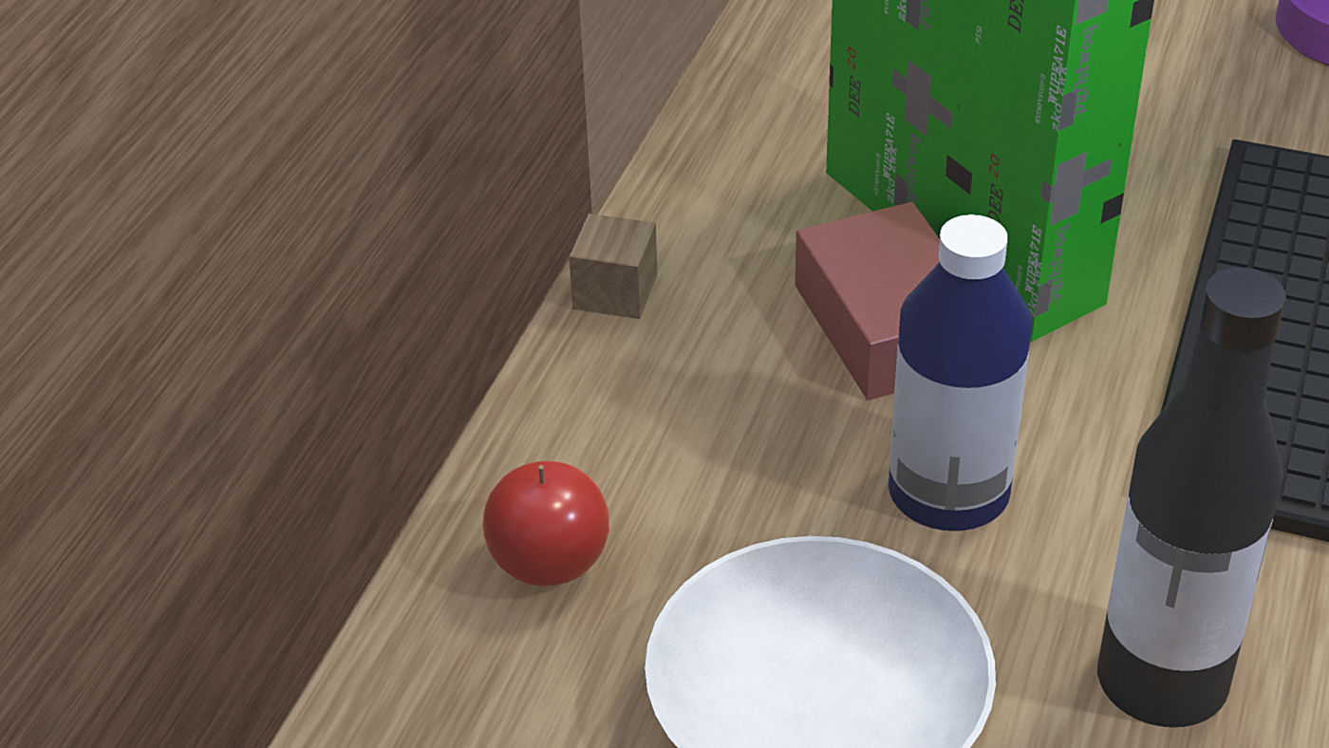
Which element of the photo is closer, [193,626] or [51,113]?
[51,113]

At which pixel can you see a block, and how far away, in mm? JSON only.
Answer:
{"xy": [613, 266], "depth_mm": 1131}

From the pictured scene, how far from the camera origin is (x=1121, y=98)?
3.445 feet

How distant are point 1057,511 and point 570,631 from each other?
25.0 cm

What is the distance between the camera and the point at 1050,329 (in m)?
1.134

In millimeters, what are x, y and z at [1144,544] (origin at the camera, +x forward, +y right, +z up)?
(878, 201, -71)

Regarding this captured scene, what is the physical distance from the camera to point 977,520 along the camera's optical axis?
3.374ft

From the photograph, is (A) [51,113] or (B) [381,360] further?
(B) [381,360]

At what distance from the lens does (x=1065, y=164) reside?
1055mm

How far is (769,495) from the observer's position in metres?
1.052

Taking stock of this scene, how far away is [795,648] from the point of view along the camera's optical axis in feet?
3.193

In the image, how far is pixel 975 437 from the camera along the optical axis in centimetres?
98.7

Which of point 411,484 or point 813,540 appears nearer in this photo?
point 813,540

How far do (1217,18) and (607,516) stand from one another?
60.7 centimetres

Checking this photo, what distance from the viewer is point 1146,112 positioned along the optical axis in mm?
1284

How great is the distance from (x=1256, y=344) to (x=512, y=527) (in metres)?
0.355

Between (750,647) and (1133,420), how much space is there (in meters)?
0.254

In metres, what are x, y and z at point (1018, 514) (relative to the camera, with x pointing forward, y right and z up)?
(1.038, 0.175, -0.069)
